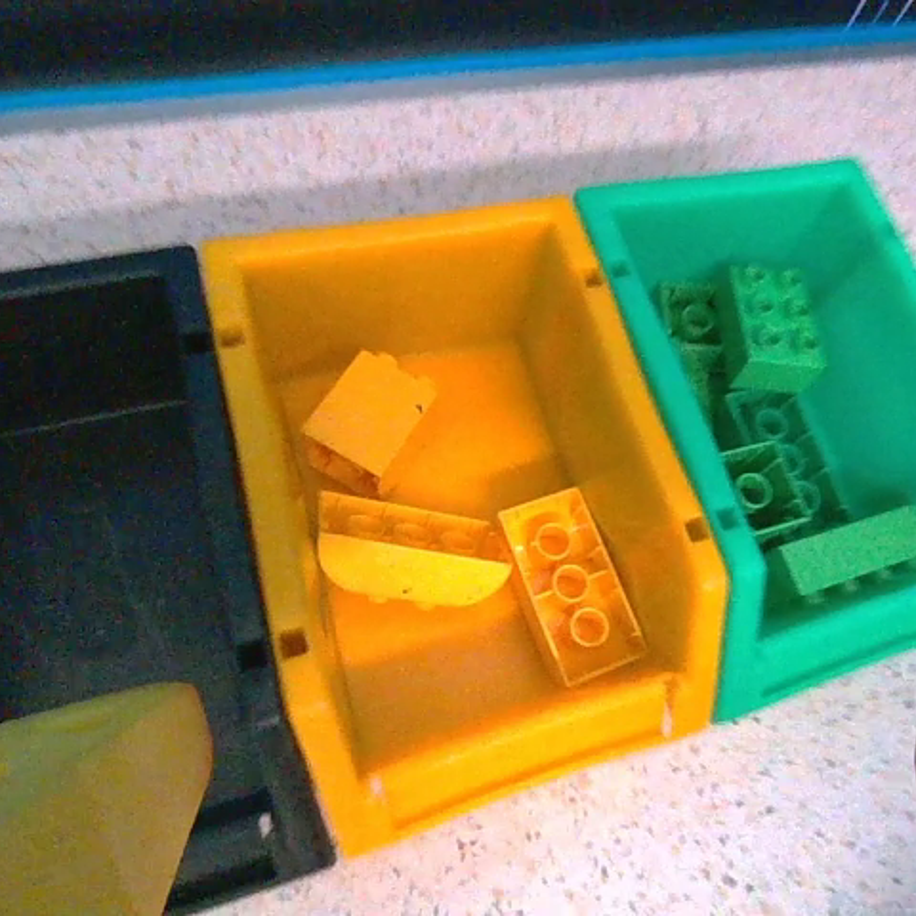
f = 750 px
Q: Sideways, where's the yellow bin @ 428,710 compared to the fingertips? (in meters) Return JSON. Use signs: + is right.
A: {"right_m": -0.045}
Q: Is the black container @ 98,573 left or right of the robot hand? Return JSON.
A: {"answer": "left"}
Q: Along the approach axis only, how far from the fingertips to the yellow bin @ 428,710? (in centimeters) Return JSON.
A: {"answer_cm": 11.9}
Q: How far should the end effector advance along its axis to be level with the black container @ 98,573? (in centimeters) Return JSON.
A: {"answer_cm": 13.4}
